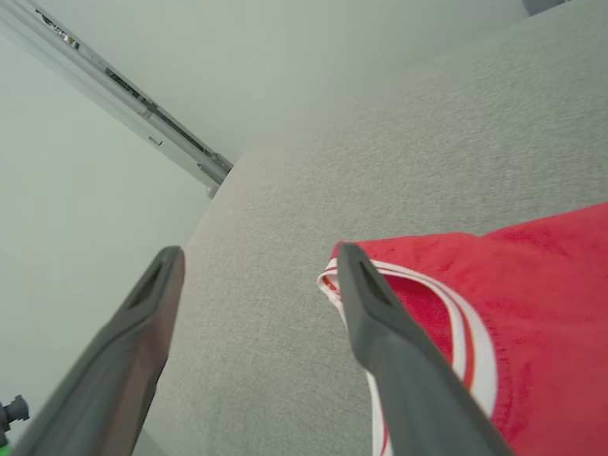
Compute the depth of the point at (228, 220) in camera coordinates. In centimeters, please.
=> 54.7 centimeters.
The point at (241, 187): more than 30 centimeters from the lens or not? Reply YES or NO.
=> YES.
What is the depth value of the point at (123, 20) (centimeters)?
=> 88.4 centimeters.
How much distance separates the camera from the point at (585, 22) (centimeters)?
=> 31.1 centimeters.
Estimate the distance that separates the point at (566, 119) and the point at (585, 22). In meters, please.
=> 0.104 meters.
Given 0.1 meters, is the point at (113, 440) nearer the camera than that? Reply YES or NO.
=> YES.
